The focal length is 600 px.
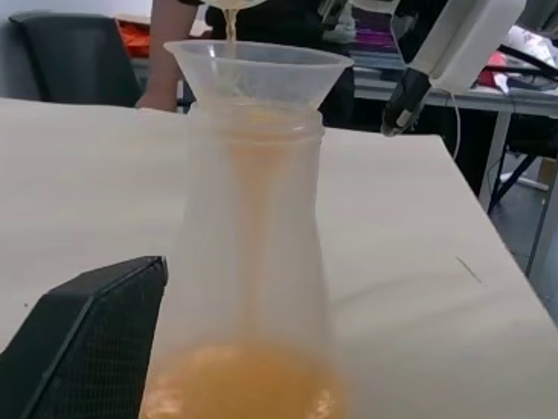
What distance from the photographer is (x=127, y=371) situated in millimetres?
81

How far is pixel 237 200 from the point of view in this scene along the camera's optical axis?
0.633 feet

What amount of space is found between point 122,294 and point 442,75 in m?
0.18

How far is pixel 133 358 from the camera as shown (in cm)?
8.3

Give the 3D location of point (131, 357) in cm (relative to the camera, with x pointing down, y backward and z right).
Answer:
(2.0, -8.3, -2.0)

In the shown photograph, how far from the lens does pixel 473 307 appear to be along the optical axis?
36.4 centimetres

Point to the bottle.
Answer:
(249, 290)

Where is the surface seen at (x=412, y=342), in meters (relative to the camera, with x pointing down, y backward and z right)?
(0.072, -0.317, 0.072)

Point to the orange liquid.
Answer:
(243, 409)

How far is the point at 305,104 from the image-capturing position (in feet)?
0.60

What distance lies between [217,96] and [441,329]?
215mm

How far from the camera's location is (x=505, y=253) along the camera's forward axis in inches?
17.60

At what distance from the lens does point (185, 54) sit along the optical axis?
7.07 inches

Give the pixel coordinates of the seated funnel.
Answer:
(255, 72)

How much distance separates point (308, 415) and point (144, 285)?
17.1cm

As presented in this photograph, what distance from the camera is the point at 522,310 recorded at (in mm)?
366
